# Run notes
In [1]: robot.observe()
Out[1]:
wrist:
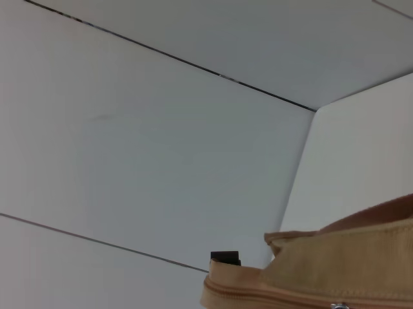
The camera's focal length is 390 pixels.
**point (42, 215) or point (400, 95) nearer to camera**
Point (400, 95).

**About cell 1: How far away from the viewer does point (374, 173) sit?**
0.585 meters.

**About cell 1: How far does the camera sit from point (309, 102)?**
0.836 meters.

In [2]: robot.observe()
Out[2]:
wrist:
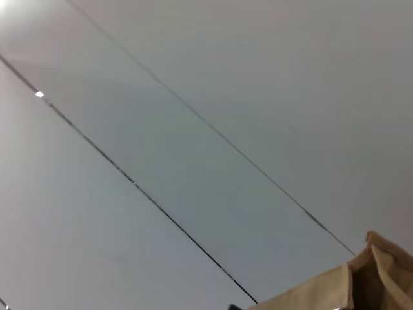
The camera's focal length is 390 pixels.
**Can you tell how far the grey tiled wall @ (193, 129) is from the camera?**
0.773 meters.

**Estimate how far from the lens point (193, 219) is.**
0.968 meters.

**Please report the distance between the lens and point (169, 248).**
0.986 meters.

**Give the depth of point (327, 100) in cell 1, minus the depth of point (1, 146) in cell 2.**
-0.196 meters.

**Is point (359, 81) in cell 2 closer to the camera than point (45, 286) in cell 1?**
Yep.

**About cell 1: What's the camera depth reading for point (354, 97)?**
0.719 meters.

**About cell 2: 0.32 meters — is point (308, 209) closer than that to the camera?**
Nope.

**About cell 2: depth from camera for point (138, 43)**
0.748 meters.

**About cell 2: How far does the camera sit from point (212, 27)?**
0.627 meters.

